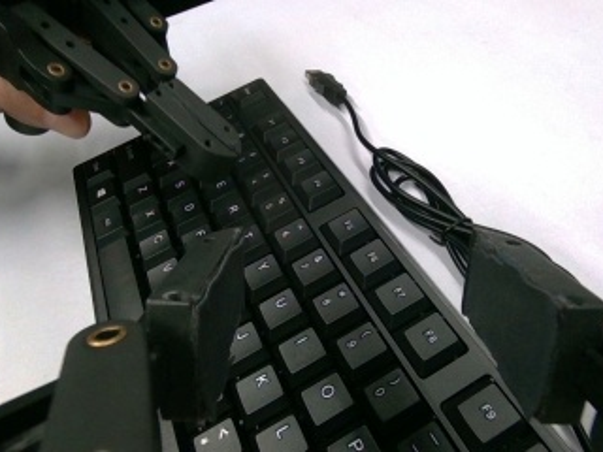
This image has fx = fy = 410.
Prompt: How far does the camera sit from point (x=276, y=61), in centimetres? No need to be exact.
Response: That's 31 centimetres.

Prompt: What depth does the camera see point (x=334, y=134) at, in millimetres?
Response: The camera is 245 millimetres from point (x=334, y=134).

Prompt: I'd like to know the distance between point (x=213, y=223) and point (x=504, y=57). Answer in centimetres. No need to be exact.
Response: I get 21 centimetres.

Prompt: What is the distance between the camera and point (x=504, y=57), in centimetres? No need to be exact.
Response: It's about 26 centimetres away.

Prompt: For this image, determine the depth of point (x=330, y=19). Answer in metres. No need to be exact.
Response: About 0.33 metres.

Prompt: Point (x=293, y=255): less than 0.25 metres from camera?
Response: Yes.

